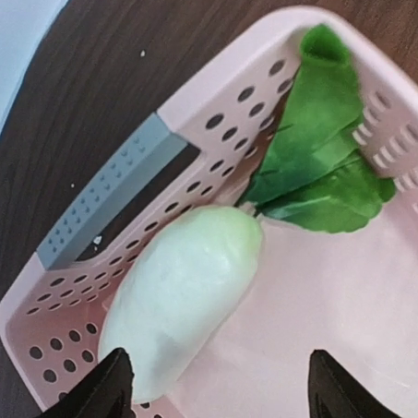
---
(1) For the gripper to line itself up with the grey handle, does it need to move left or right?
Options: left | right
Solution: left
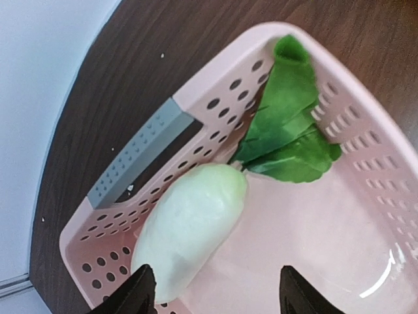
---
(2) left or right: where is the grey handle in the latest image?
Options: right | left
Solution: left
